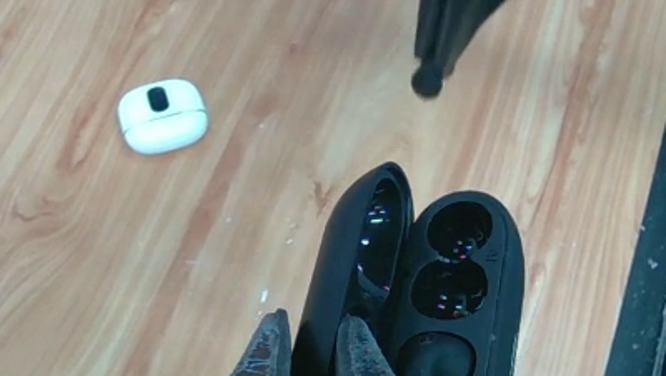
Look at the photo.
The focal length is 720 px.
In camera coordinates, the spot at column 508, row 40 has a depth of 53 cm.
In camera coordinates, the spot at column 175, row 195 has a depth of 46 cm.
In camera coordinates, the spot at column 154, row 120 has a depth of 45 cm.
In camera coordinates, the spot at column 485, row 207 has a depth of 16 cm.
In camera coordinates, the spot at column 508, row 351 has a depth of 14 cm.
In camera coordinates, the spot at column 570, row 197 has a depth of 48 cm.
